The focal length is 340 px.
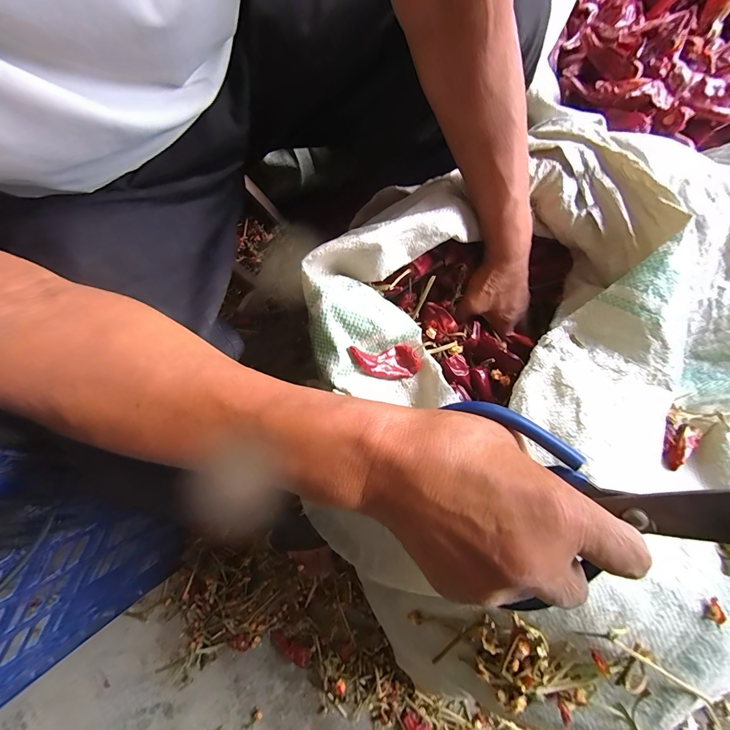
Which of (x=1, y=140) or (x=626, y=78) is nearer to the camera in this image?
(x=1, y=140)

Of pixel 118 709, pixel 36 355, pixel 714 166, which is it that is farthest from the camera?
pixel 118 709

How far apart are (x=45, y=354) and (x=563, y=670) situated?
1.471ft

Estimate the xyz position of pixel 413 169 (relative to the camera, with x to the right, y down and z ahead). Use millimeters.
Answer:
(60, -242, 414)

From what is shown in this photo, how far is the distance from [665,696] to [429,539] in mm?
305

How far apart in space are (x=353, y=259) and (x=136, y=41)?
0.202 meters

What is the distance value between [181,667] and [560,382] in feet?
2.597

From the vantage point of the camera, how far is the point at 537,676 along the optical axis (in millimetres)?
290

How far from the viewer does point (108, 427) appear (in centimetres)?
17.1

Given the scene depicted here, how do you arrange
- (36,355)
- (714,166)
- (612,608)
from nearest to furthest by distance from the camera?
1. (36,355)
2. (612,608)
3. (714,166)

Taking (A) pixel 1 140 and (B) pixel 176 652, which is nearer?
(A) pixel 1 140

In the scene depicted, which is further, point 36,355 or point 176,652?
point 176,652

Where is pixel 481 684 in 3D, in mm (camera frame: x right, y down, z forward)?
(114, 312, 328)

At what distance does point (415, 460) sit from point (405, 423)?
0.020 m

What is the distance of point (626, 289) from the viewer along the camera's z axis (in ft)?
1.028

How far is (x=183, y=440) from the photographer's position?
17.3 centimetres

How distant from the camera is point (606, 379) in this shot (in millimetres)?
302

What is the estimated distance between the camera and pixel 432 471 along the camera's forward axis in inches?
6.24

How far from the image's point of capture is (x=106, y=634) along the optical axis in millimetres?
615

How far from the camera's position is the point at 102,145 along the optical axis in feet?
0.708

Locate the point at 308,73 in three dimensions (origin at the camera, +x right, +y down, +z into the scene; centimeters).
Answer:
(-5.7, -29.1, 33.5)

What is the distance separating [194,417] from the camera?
0.171 meters

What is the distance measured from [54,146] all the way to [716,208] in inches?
23.23
